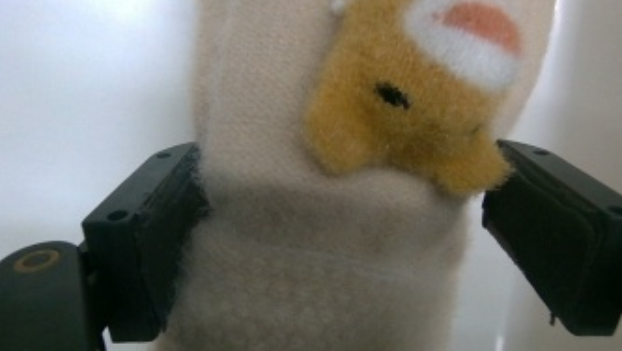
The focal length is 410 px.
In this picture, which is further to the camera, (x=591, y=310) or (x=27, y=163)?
(x=27, y=163)

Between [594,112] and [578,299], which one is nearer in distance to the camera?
[578,299]

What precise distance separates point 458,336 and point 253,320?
0.318 ft

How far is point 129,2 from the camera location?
0.12 meters

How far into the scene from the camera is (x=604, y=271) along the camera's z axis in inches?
2.74

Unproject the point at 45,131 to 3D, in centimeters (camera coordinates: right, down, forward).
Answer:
(-7.4, -1.2, 11.5)

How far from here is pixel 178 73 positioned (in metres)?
0.12

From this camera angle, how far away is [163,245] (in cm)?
7.6

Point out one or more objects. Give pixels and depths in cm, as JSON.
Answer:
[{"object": "cream sock", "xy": [327, 262], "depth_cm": 7.5}]

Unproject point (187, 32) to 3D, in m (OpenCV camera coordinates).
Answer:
(-0.036, -0.042, 0.120)

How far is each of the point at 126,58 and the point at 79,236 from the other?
5.3 centimetres

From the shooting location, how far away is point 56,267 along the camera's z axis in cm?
6.5

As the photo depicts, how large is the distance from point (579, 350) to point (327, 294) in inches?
5.20

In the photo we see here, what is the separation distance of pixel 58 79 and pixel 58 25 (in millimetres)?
15

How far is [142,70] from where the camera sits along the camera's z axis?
0.12m

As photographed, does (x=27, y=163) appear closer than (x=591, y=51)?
Yes

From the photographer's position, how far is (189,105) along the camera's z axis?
121 millimetres

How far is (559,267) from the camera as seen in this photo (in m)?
0.08
